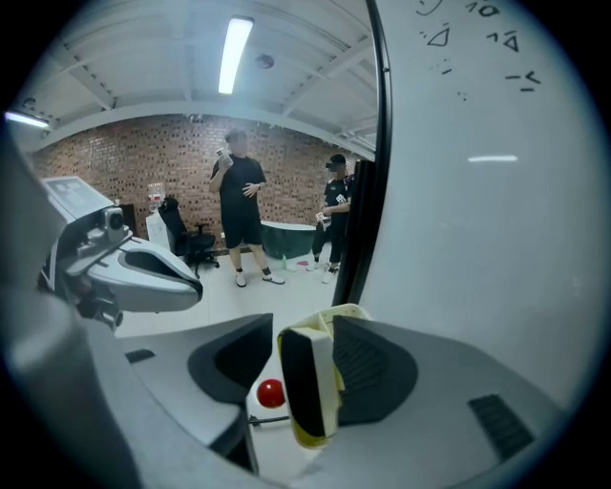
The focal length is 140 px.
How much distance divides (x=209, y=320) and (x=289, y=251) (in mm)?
1696

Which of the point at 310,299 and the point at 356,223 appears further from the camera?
the point at 310,299

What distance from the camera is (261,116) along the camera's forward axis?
206.5cm

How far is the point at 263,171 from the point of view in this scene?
2.47 meters

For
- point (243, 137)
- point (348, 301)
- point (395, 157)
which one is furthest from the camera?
point (243, 137)

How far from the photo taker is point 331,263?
208.7 centimetres

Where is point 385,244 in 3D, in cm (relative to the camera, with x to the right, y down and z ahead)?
(7.8, 0.1, 12.9)

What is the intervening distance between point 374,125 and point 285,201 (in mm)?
2420

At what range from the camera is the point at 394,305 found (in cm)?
11.4

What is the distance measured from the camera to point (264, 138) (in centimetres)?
227.3

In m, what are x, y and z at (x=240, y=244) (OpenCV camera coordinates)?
(-0.738, 0.010, 1.559)

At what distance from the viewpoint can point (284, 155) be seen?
2.56m

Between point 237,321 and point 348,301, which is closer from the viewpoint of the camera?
point 237,321

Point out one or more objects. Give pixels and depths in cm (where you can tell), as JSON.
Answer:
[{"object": "eraser", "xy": [307, 387]}, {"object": "small red ball", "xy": [272, 393]}, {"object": "pale yellow box", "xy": [348, 312], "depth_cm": 15.9}]

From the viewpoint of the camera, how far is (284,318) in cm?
131.5

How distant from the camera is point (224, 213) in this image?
135.3 centimetres

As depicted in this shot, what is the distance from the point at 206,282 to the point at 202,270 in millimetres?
341

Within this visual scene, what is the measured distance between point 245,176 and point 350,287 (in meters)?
1.52
